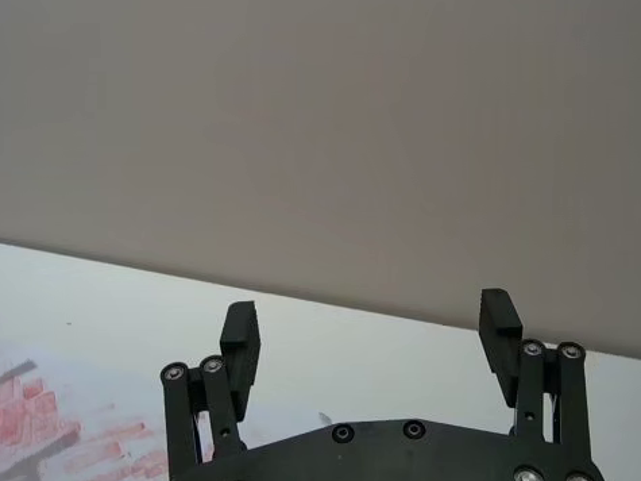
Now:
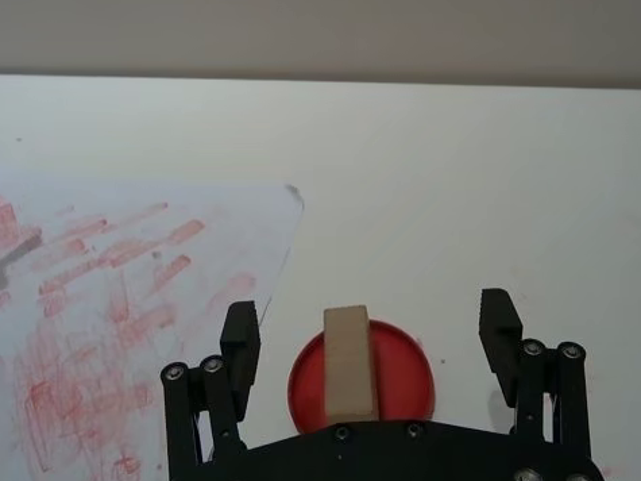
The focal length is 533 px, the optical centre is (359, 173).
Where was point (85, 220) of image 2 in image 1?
[125, 421]
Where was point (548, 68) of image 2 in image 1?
[557, 327]
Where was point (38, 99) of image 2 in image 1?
[93, 285]
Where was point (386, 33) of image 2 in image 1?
[419, 277]
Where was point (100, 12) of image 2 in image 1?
[171, 219]
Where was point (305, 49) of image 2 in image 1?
[345, 278]
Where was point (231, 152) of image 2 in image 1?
[269, 369]
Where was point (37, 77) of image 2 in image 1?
[95, 263]
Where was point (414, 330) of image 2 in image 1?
out of view
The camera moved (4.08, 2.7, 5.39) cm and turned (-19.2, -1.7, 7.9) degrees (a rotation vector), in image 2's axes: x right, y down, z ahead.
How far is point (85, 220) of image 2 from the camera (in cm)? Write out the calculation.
Match in image 1: (125, 421)
Lens distortion: small
Corrected for the turn = (125, 421) rotated by (19.2, 1.7, -7.9) degrees = (186, 250)
Disparity in x = 186 - 85 = 101 px
Pixels from centre = 186 - 359 = -173 px
Depth = (focal length * move right - pixels from centre * move ahead) / disparity = (533 * 4.08 - (-173) * 5.39) / 101 = (2174.64 - (-932.47)) / 101 = 3107.11 / 101 = 30.8 cm
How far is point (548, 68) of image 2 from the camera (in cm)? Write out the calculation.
Match in image 1: (557, 327)
Lens distortion: small
Corrected for the turn = (557, 327) rotated by (19.2, 1.7, -7.9) degrees = (576, 117)
Disparity in y = 117 - 68 = 49 px
Pixels from centre = 117 - 173 = -56 px
Depth = (focal length * move down - pixels from centre * move ahead) / disparity = (533 * 2.7 - (-56) * 5.39) / 49 = (1439.1 - (-301.84)) / 49 = 1740.94 / 49 = 35.5 cm
